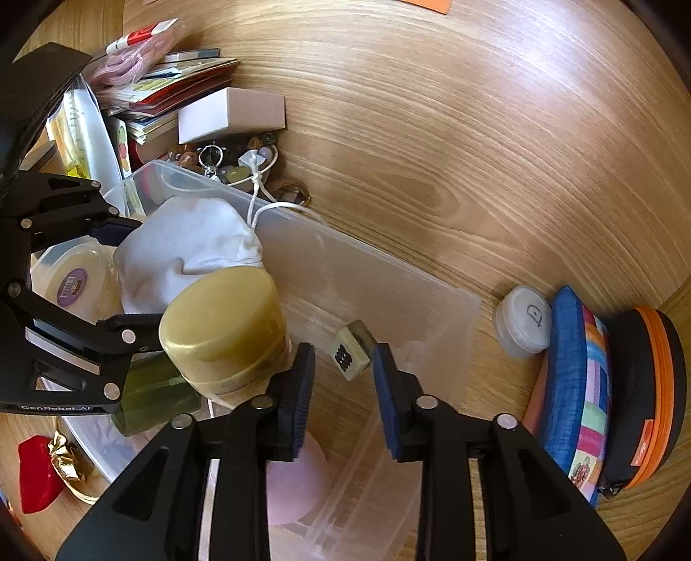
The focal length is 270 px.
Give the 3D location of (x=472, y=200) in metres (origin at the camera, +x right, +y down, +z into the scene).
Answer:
(0.106, -0.070, 0.190)

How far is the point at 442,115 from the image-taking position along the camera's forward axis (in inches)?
6.06

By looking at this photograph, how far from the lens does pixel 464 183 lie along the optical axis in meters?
0.18

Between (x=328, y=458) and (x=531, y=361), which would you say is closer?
(x=328, y=458)

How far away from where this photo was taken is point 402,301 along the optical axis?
0.15 meters

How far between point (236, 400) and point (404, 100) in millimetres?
210

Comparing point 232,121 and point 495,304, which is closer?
point 232,121

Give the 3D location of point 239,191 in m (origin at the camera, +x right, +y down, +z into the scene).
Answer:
(-0.062, -0.058, 0.146)

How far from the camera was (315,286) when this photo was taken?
175mm

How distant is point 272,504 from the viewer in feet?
0.28

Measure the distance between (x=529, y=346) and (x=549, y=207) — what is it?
11.6cm

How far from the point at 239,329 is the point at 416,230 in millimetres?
204

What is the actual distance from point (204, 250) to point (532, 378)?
0.27 metres

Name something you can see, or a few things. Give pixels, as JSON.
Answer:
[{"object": "clear bin", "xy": [389, 281]}]

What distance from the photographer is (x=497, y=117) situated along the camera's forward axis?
0.441 ft

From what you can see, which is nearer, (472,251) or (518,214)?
(518,214)

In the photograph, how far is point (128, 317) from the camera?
0.09 metres

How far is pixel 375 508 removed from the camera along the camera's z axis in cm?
12.1
